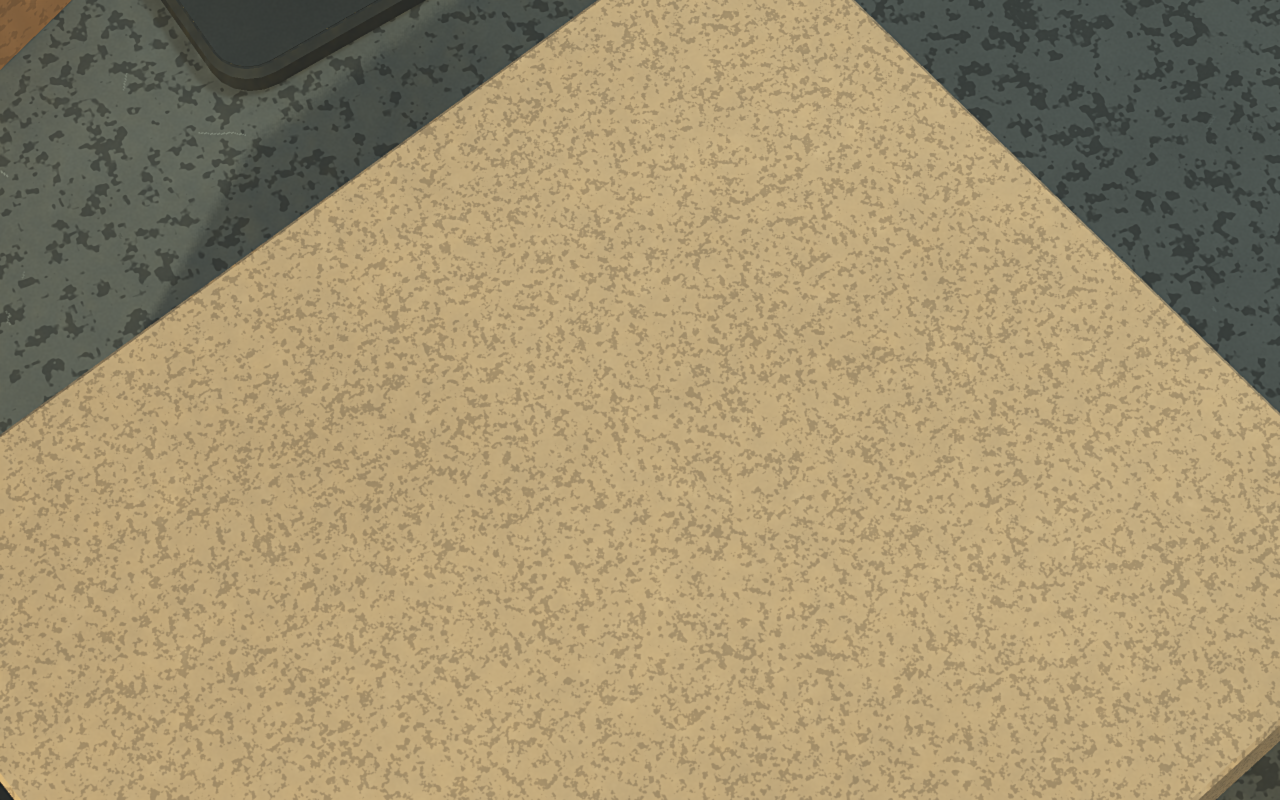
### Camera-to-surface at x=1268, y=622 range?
Close to 40.9 cm.

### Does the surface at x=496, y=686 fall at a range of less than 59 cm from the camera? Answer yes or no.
Yes.

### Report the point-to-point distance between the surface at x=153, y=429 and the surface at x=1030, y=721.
approx 15.3 cm

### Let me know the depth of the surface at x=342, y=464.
41.8 cm.

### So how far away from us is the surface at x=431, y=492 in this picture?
It's about 41.6 cm away.

